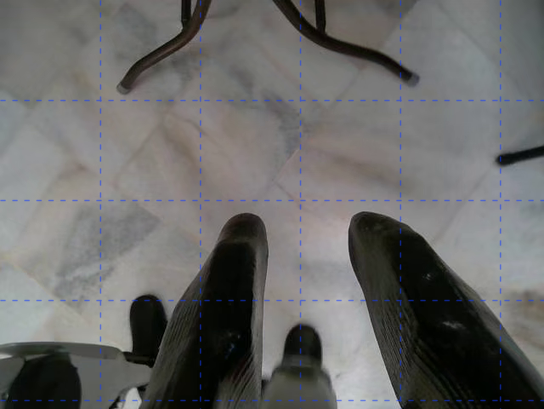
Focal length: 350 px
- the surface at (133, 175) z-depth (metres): 0.728
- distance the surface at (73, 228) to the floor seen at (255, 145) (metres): 0.421
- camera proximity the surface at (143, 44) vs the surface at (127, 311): surface at (127, 311)
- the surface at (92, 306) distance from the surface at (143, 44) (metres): 0.596
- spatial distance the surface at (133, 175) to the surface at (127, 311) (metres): 0.276
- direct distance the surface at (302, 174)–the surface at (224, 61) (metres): 0.311
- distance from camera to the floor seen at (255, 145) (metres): 0.718
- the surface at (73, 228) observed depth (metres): 0.716
